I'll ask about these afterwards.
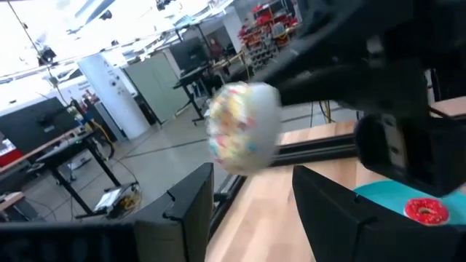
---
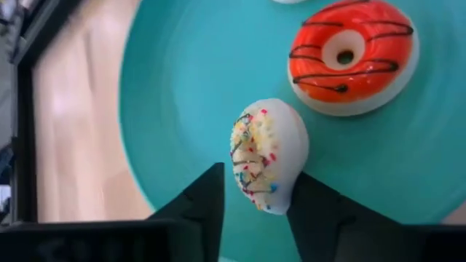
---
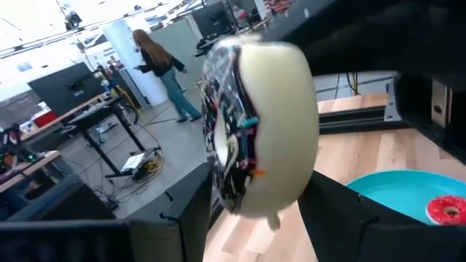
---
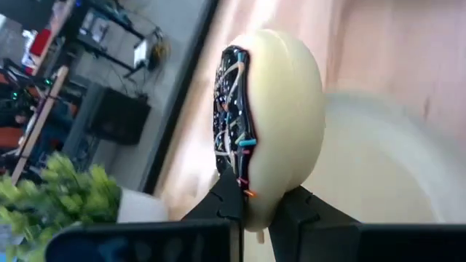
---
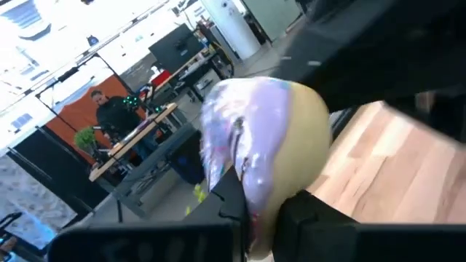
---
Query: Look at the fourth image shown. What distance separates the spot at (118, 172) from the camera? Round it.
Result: I'd say 259cm.
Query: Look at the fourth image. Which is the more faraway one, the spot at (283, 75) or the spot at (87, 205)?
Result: That's the spot at (87, 205).
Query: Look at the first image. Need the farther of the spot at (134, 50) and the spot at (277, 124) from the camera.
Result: It's the spot at (134, 50).
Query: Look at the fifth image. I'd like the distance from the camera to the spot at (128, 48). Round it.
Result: About 465cm from the camera.
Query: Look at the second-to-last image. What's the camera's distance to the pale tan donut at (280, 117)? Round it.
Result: I'd estimate 7cm.
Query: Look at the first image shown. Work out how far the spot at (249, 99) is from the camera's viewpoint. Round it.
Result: About 10cm.
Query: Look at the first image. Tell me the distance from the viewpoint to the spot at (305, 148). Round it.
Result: The camera is 62cm from the spot at (305, 148).
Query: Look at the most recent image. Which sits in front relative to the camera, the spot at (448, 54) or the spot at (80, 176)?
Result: It looks like the spot at (448, 54) is nearer.
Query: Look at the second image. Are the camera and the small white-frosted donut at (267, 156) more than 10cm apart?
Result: No
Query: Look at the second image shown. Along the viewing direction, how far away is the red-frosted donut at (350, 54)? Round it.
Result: 10cm or so.
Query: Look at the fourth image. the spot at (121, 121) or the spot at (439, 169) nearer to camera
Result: The spot at (439, 169).
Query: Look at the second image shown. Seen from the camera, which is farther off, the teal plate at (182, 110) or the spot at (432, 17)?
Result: the teal plate at (182, 110)
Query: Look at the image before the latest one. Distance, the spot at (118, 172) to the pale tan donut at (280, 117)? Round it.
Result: roughly 287cm
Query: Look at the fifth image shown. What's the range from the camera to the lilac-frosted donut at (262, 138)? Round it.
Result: That's 8cm.
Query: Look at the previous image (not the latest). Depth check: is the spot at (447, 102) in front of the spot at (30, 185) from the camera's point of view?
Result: Yes
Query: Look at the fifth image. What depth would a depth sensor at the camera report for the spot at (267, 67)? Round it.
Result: 430cm.
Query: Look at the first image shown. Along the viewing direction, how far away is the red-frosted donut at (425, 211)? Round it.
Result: Roughly 32cm.
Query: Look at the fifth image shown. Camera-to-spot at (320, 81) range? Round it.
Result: I'd say 9cm.
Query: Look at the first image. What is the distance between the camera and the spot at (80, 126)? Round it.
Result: Around 280cm.
